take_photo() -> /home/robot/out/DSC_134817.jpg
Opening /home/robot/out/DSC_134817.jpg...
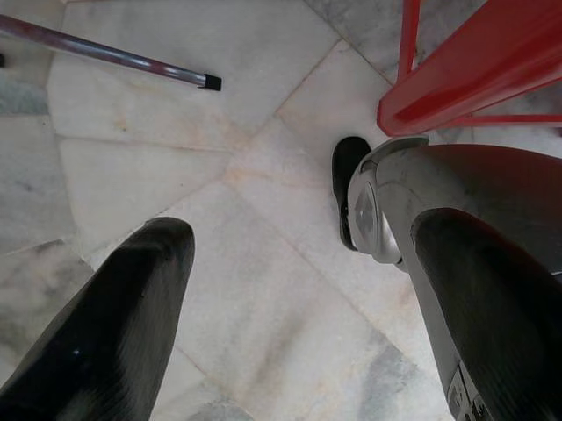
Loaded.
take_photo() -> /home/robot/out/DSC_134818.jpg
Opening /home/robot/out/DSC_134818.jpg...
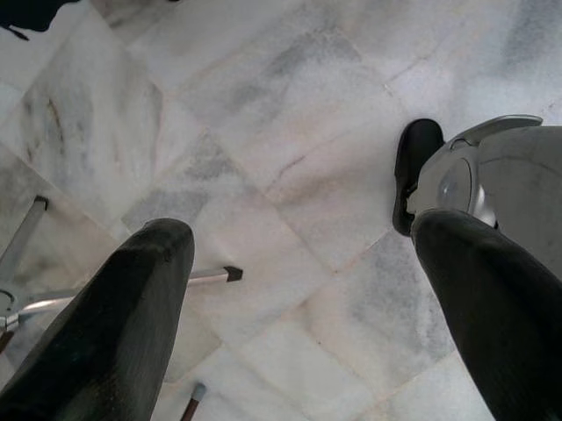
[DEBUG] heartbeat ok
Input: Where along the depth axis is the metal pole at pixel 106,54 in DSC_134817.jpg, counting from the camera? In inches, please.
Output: Approx. 18.1 in
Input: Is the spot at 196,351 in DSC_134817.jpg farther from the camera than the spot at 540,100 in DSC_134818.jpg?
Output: Yes
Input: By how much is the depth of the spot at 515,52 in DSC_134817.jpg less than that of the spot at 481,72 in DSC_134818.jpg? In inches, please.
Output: 12.1 in
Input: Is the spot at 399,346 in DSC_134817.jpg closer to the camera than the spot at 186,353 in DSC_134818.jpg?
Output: Yes
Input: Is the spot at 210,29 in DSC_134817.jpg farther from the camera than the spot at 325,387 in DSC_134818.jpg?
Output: No
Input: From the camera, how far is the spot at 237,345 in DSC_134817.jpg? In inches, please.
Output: Approx. 26.3 in
